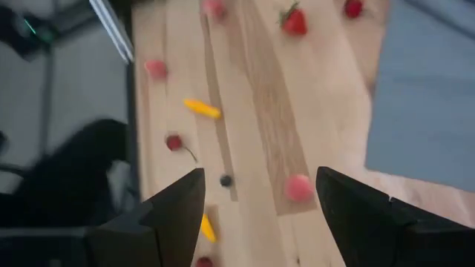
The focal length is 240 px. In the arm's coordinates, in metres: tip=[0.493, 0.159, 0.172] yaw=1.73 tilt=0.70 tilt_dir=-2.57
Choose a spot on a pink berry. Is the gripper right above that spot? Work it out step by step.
Pink berry: pixel (298, 188)
Spot straight below the gripper: (296, 190)
Gap right in the picture ~ 0.004 m
Gap up in the picture ~ 0.003 m
Picture right, in the arm's axes = (cos(yaw), sin(yaw)) = (cos(1.73), sin(1.73)) = (-0.159, 0.987)
Picture up, in the arm's axes = (-sin(yaw), cos(yaw)) = (-0.987, -0.159)
Move = gap right * picture right + gap up * picture up = 0.004 * (-0.159, 0.987) + 0.003 * (-0.987, -0.159) = (-0.004, 0.003) m
New position = tip + move = (0.493, 0.159) + (-0.004, 0.003) = (0.489, 0.162) m
Distance to move = sqrt((-0.004)**2 + 0.003**2) = 0.005 m
Lined up (within 0.02 m)? 0.005 < 0.02, so yes
